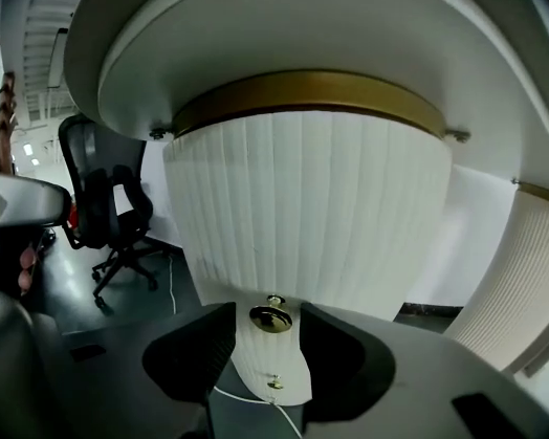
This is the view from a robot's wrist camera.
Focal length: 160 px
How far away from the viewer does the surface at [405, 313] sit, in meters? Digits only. 0.579
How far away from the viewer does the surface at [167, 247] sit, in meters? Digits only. 1.152
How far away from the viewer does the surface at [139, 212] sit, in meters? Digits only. 0.767
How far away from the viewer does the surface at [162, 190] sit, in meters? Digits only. 0.949
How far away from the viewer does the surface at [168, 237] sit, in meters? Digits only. 1.107
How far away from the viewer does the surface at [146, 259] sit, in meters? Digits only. 1.074
